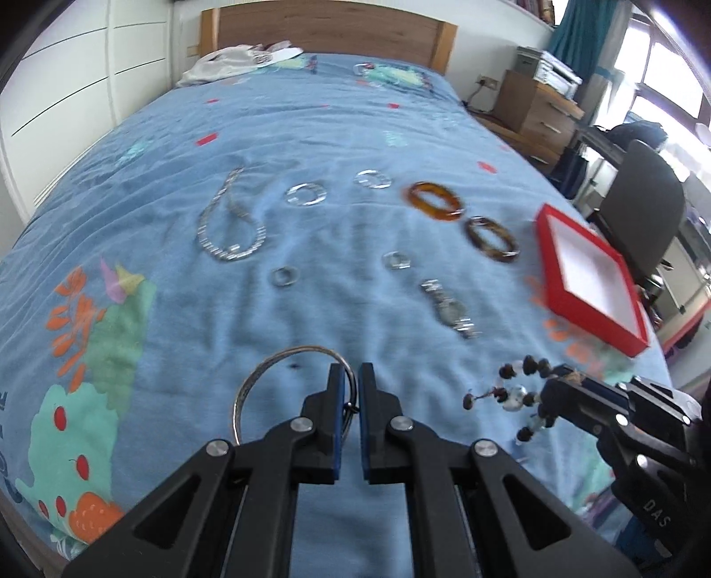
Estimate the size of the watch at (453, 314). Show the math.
Real span ≈ 6.6 cm
Endpoints: (421, 282), (474, 335)
Apparent span = √((474 - 421)² + (335 - 282)²) = 75 px
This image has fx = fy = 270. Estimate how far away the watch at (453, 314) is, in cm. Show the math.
Distance from the camera = focal length × real span / apparent span = 270 × 6.6 / 75 = 23.8 cm
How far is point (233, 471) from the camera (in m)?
0.060
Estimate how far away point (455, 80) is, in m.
1.296
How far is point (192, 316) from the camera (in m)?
0.194
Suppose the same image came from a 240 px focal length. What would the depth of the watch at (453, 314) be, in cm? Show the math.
Distance from the camera = focal length × real span / apparent span = 240 × 6.6 / 75 = 21.1 cm
